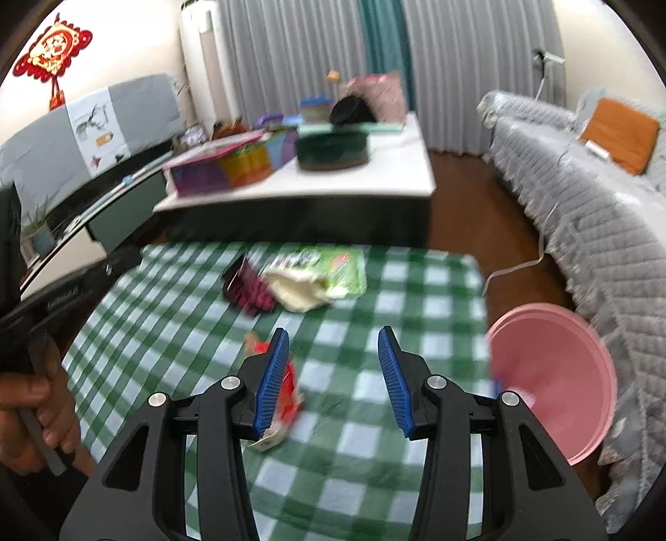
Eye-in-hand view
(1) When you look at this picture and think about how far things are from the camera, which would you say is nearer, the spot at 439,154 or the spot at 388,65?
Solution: The spot at 388,65
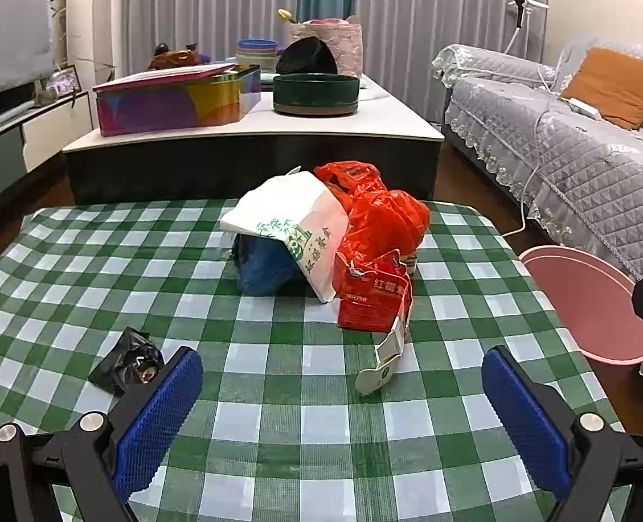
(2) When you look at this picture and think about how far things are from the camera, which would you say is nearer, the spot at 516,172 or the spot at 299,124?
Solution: The spot at 299,124
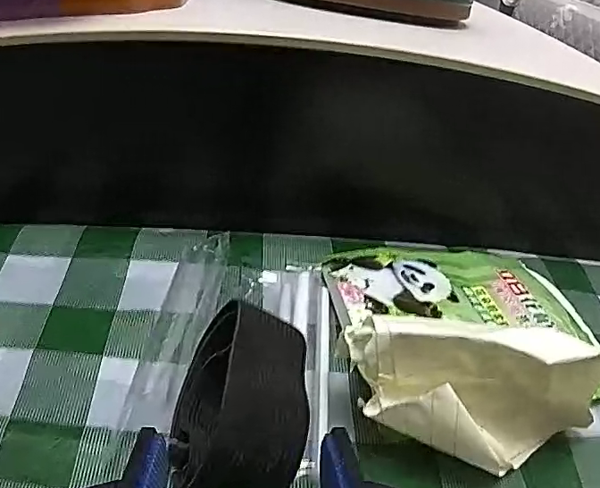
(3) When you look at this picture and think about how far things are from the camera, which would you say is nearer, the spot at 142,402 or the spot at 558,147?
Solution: The spot at 142,402
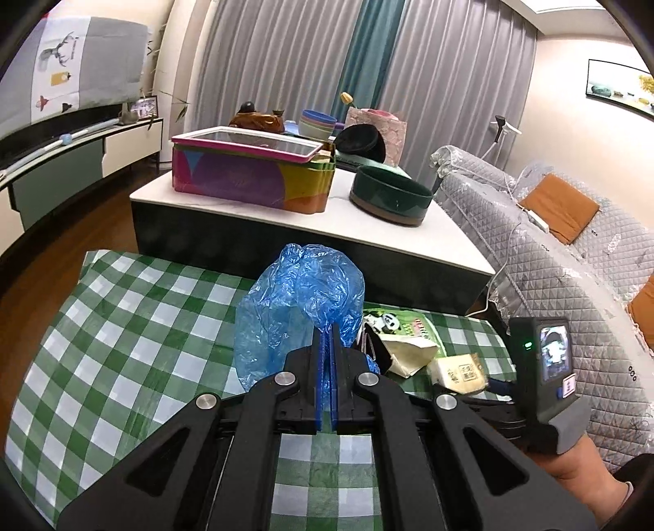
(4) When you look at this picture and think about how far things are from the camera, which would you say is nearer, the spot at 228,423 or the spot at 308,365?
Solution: The spot at 228,423
